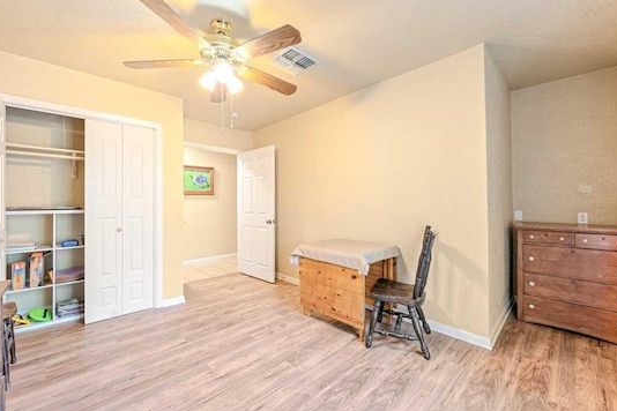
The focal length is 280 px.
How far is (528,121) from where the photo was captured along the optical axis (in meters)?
3.22

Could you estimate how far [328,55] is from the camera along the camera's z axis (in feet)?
8.11

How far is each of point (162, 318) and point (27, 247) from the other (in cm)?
145

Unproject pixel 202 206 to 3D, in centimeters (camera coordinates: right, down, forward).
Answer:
(-223, 2, 568)

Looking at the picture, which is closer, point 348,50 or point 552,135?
point 348,50

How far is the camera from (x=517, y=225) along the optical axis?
2795 millimetres

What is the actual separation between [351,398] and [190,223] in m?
4.69

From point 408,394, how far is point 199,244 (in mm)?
4822

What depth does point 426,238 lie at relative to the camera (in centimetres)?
224

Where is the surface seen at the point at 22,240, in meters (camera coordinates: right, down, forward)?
(-2.95, 0.36, 2.73)

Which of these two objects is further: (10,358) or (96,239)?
(96,239)

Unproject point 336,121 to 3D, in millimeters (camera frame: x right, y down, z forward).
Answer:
(349, -1066, 3545)

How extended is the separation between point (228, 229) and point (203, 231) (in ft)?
1.81

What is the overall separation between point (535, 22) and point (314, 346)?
2992 millimetres

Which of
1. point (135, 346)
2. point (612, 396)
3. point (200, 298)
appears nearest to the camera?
point (612, 396)

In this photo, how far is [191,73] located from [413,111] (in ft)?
7.41

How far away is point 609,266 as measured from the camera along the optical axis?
2.38 m

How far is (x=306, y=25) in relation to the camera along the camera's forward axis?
6.73ft

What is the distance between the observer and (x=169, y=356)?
7.10 feet

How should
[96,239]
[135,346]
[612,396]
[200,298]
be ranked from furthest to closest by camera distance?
1. [200,298]
2. [96,239]
3. [135,346]
4. [612,396]

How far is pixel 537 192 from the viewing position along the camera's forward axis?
10.5 feet

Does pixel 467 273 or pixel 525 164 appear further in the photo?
pixel 525 164

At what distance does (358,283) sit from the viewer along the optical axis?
2.45 m
